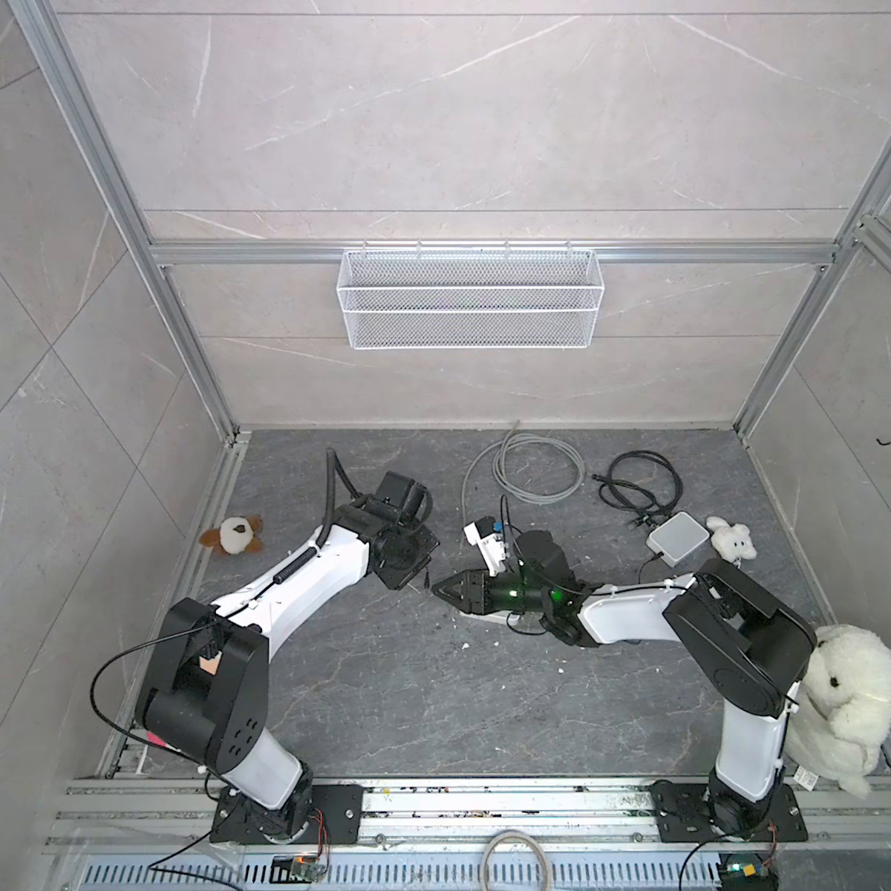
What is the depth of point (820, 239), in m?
0.94
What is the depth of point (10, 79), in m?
0.67
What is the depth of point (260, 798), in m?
0.60
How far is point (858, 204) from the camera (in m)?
0.88
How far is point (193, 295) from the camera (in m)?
1.02
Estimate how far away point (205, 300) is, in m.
1.03
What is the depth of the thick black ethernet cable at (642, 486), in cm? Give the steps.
Actual span ≈ 17.0 cm
Opposite edges: (614, 458), (671, 515)
Span in the image = √((671 − 614)² + (515 − 458)²) = 81 px
Focal length ≈ 540 px
Distance = focal length × actual span / span in the image = 540 × 17.0 / 81 = 113.3 cm
